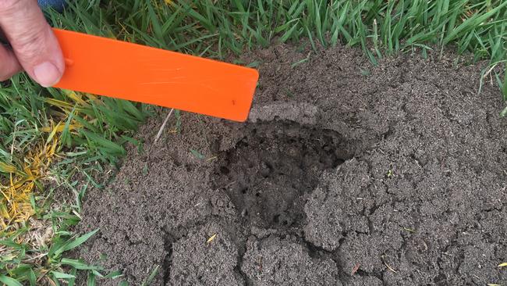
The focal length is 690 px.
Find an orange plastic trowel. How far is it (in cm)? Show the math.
Pixel: (156, 76)
Edge pixels: (64, 55), (253, 96)
Apparent size = sqrt((253 - 64)**2 + (96 - 55)**2) = 193 px
Physical size ~ 17.0 cm
Distance from the camera = focal length * physical size / apparent size = 690 * 17.0 / 193 = 60.8 cm
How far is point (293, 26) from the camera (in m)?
0.761
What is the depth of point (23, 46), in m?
0.595
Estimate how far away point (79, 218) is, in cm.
71.5
